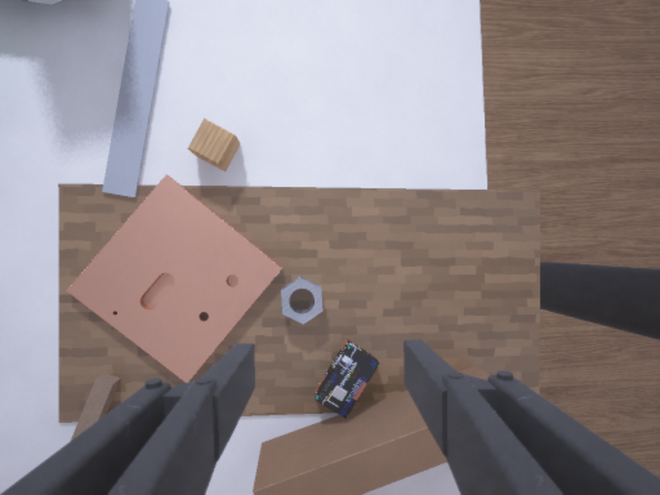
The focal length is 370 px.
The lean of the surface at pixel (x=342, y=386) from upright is 90 deg.
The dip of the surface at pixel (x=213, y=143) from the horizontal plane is 0 deg.
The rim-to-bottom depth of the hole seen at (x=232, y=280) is 0.7 cm.
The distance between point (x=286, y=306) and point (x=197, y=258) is 9.7 cm.
